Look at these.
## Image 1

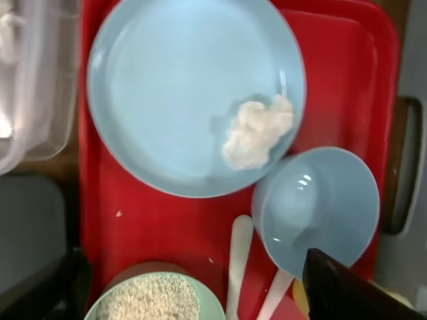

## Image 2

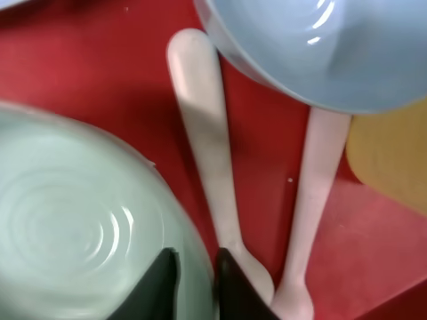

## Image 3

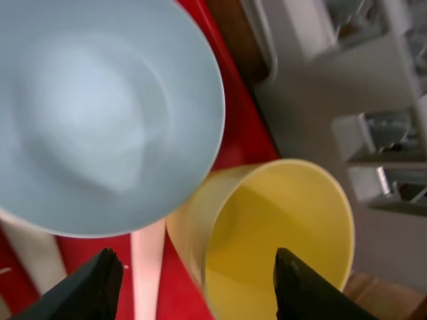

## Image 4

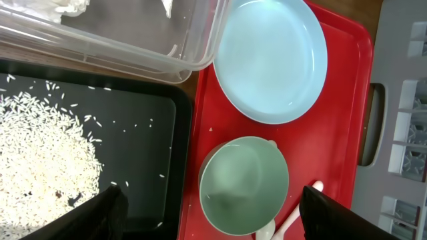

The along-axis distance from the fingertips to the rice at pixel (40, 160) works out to 10.8 cm.
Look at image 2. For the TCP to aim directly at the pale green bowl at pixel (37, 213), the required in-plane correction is 6.4 cm left and 0.1 cm up.
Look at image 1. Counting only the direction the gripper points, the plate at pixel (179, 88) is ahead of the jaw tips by 18.5 cm.
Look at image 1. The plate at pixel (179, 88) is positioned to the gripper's left.
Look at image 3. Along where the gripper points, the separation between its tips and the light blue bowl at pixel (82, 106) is 8.5 cm.
